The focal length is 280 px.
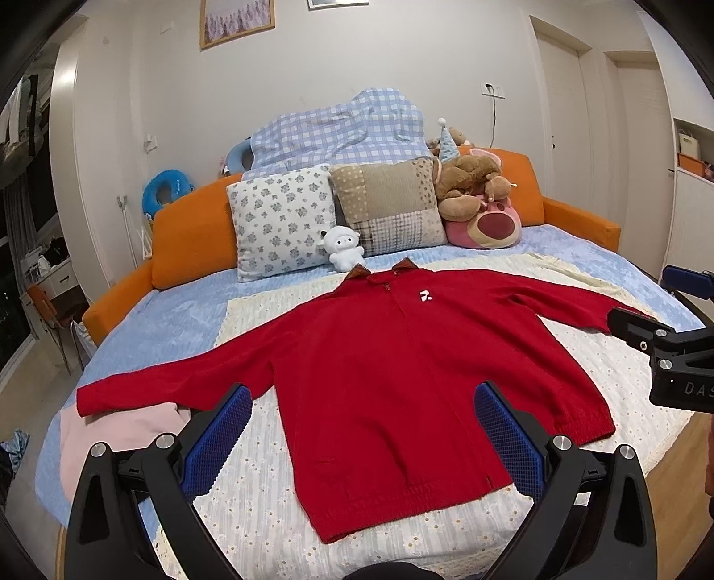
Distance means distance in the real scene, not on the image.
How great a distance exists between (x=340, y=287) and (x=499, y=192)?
28.92 inches

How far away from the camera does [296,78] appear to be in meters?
1.02

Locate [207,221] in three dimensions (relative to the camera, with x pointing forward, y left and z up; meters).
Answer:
(1.011, 0.651, 0.370)

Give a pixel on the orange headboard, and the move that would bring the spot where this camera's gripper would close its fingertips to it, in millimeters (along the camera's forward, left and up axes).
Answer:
(192,232), offset (883, 728, 362)

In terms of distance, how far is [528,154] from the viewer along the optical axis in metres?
1.31

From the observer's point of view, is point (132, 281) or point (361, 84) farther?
point (361, 84)

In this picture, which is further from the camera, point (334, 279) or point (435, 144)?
point (435, 144)

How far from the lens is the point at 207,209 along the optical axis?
1.01m

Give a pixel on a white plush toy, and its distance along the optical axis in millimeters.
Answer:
(342, 250), 933 millimeters

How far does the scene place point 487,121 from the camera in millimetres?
1196

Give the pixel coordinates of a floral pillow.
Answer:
(281, 223)

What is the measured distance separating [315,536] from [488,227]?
1.08 meters

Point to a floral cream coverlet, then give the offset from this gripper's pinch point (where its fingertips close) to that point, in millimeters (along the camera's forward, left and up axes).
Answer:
[268,482], offset (208, 137, -230)

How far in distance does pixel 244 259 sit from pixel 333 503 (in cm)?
89.5

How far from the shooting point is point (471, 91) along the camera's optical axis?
3.617 ft

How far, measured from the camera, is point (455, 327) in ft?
1.79

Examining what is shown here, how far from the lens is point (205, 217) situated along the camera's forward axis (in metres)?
1.01

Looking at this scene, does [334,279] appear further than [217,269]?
No

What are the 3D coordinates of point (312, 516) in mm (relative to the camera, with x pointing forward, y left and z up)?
(270, 59, -263)

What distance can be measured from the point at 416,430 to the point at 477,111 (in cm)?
163.3

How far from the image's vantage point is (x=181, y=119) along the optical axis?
1.01 metres

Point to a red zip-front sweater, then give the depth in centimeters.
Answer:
[402,379], 44.8 centimeters

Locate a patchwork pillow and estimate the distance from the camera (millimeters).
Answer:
(388, 205), 926 millimeters
